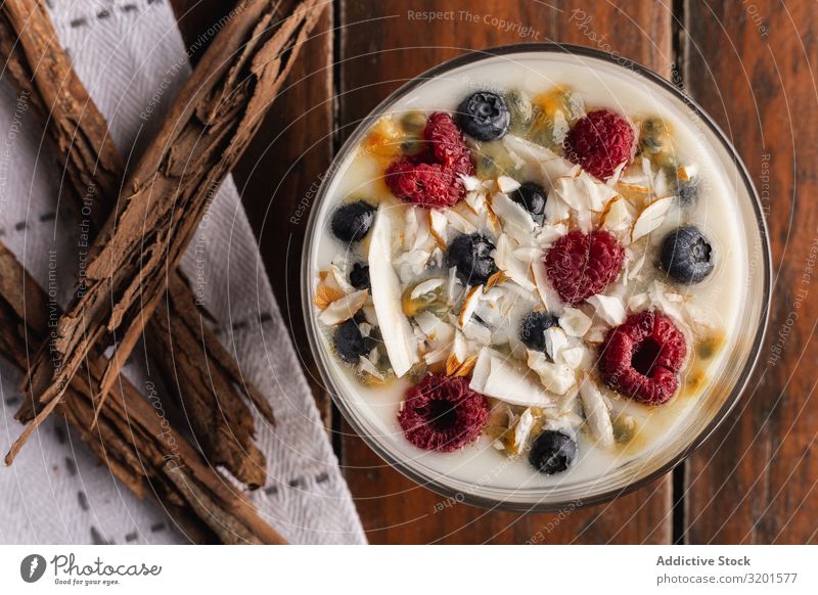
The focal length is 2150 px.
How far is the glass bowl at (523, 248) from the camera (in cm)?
57.6
